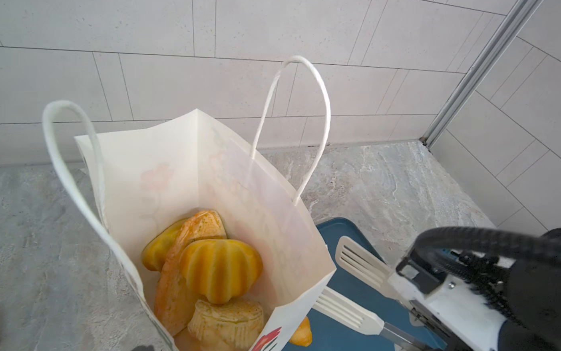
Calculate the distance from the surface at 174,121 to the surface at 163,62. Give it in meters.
That's roughly 0.29 meters.

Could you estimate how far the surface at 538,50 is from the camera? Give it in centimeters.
Somewhere near 65 centimeters.

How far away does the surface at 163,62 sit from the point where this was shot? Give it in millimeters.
It's 498 millimeters away.

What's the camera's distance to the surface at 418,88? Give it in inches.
Around 30 inches.

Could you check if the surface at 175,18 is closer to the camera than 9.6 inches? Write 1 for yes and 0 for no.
0

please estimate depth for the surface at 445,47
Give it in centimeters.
Roughly 69 centimeters.

